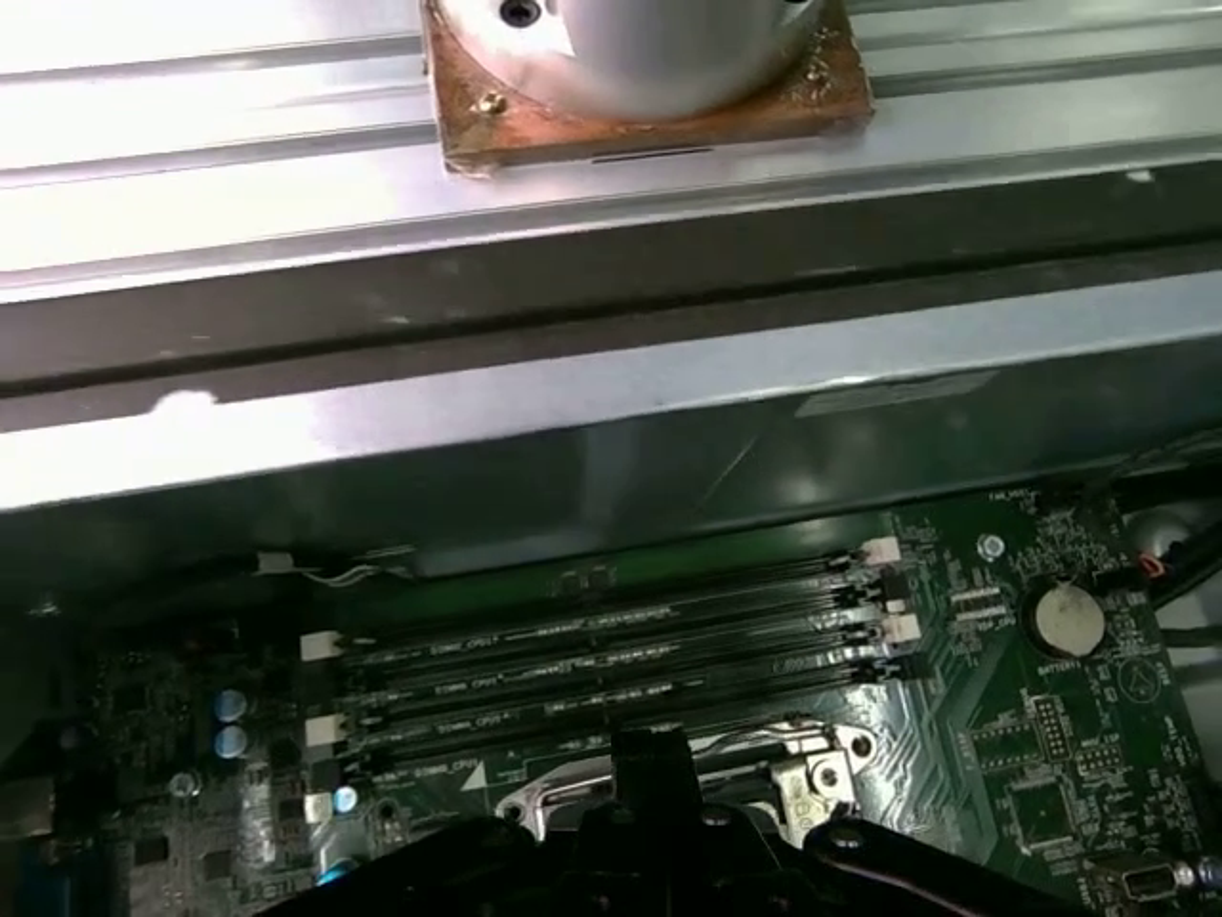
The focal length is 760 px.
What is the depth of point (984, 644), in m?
0.213
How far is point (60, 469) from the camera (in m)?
0.064
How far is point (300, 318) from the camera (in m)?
0.067
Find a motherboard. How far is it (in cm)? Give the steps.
Location: (944, 669)
Edge pixels: (88, 704), (1182, 701)
Size in pixels = √((1182 - 88)² + (704 - 701)²) = 1094 px
Real size ≈ 29.9 cm
Depth = focal length · real size / size in pixels = 760 · 29.9 / 1094 = 20.8 cm
